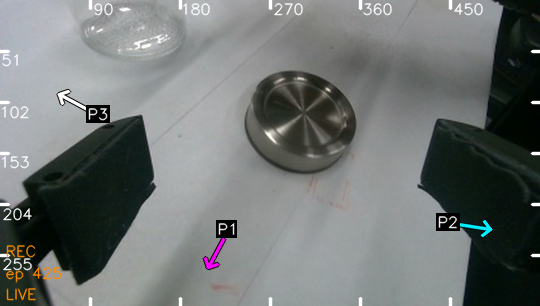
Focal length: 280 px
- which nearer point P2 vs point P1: Point P2
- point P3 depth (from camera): 17.0 centimeters
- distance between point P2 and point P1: 11.7 centimeters
